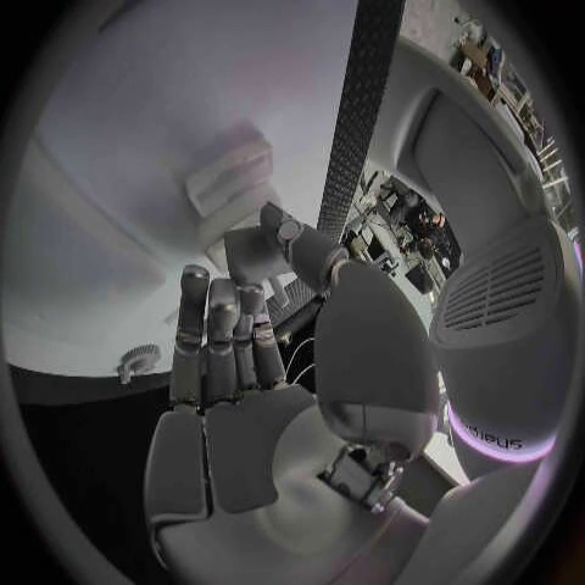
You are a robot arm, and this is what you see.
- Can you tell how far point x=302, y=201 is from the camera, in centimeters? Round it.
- 16 centimeters
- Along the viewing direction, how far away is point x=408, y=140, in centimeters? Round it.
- 18 centimeters
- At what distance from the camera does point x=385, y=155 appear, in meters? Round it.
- 0.21 meters
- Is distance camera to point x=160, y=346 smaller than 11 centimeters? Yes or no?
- no
